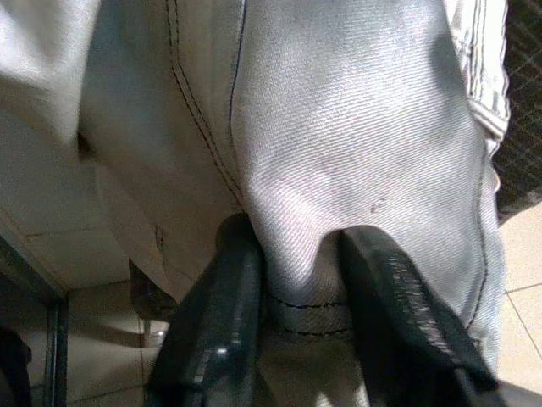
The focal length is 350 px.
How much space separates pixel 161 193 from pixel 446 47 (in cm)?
10.1

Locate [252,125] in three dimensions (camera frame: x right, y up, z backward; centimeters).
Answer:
(-0.5, 1.8, -8.0)

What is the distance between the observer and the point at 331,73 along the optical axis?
0.268ft

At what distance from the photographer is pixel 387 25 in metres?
0.087

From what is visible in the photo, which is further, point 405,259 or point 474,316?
point 474,316

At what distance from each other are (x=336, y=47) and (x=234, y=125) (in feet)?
0.100

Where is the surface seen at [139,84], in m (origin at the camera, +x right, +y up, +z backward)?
(-0.041, 0.036, -0.104)

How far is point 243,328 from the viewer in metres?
0.063

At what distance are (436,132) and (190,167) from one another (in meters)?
0.077

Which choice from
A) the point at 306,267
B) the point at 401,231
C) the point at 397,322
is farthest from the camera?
the point at 401,231

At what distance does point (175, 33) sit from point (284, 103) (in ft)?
0.129

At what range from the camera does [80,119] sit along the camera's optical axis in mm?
110

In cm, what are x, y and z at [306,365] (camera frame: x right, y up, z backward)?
(0.9, -4.1, -8.8)

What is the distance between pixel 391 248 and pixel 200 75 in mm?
65

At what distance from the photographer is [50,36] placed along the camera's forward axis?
8.3 centimetres

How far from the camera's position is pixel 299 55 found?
7.9cm

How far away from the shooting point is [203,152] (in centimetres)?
9.9

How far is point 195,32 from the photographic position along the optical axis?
8.7 cm

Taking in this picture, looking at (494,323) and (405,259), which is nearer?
(405,259)

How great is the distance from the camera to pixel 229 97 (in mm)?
83

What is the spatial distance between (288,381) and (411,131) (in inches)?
3.06

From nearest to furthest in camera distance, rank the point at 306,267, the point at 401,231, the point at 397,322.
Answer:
the point at 397,322
the point at 306,267
the point at 401,231

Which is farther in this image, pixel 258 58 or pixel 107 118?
pixel 107 118
